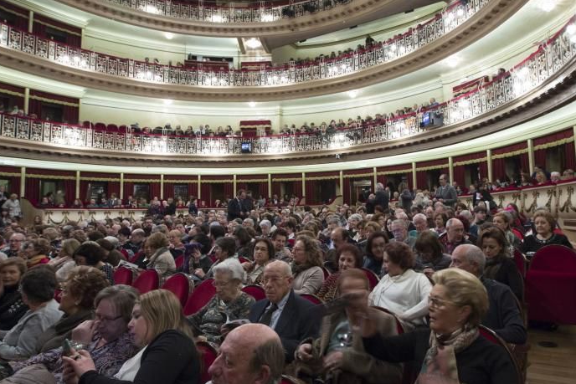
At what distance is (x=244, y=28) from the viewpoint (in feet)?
62.9

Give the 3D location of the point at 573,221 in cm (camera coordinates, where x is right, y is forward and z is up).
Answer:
(543, 747, -56)

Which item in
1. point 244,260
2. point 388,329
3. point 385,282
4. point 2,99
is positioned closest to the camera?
point 388,329

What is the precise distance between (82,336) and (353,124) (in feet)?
51.5

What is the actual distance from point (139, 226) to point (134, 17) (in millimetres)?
11705

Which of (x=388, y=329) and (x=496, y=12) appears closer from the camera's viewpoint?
(x=388, y=329)

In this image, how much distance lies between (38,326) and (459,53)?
1398 cm

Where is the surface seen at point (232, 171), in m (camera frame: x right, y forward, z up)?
(-2.52, 19.68, 0.99)

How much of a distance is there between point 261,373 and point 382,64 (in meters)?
15.5

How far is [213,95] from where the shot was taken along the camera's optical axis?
18.6m

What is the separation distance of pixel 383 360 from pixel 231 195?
59.5 ft

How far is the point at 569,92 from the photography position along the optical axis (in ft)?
27.3

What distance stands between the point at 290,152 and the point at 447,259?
48.1 feet

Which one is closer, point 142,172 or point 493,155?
point 493,155

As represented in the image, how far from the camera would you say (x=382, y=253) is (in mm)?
3889

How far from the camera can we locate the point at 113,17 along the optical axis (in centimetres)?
1762

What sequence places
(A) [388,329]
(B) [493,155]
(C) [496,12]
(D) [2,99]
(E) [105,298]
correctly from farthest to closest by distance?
(D) [2,99]
(B) [493,155]
(C) [496,12]
(E) [105,298]
(A) [388,329]

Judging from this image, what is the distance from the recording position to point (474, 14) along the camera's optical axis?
11.6m

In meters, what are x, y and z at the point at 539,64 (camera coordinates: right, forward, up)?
(5.93, 9.23, 3.00)

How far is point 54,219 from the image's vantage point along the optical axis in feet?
49.5

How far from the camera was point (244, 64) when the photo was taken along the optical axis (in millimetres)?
20692

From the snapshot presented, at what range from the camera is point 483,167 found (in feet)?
45.5

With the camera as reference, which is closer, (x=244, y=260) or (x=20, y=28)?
(x=244, y=260)
